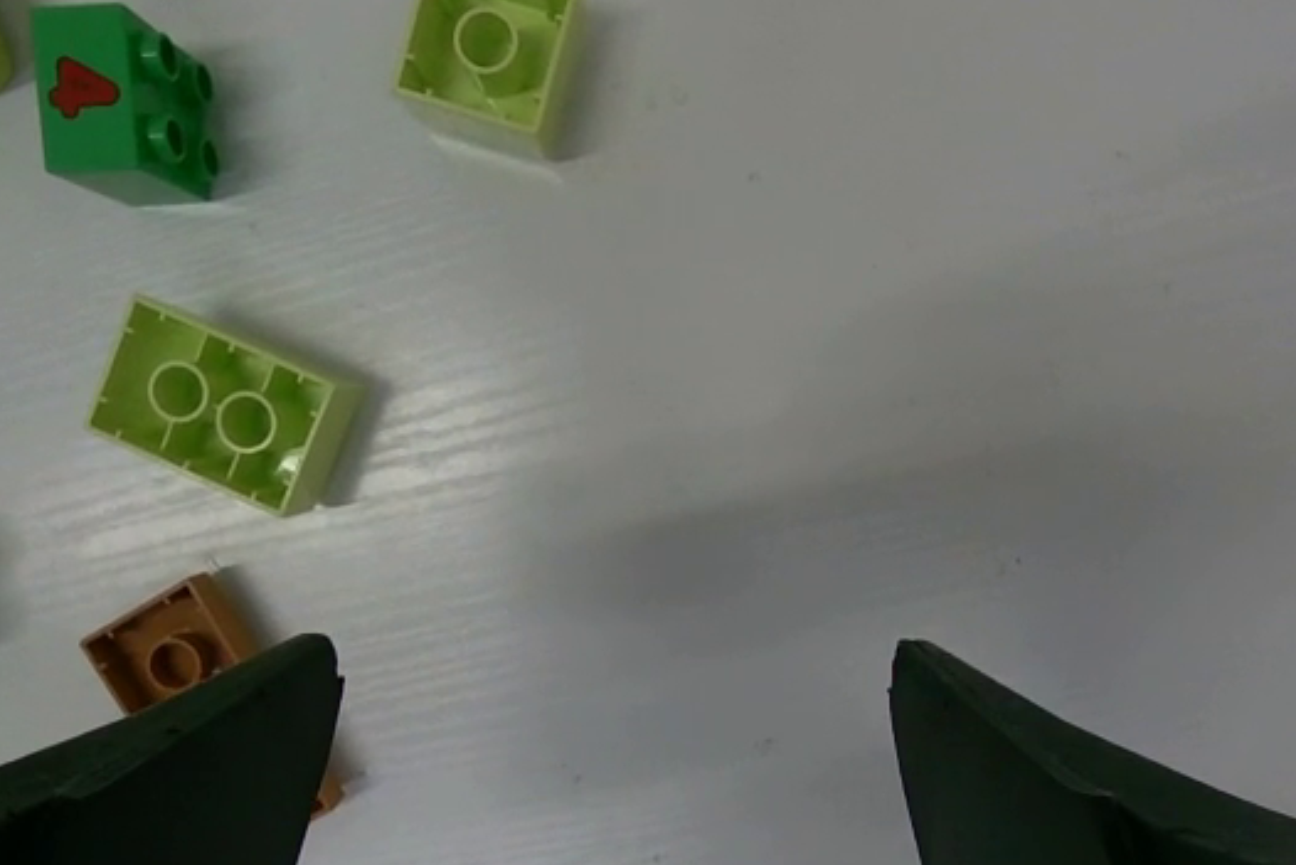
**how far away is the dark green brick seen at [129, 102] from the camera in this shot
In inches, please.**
approx. 7.5 inches

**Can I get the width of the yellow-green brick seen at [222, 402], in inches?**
approx. 1.2 inches

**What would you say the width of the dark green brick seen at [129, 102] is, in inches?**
approx. 1.4 inches

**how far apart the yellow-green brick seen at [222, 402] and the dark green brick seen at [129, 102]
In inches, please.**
approx. 2.4 inches

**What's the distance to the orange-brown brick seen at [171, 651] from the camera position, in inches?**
approx. 8.9 inches

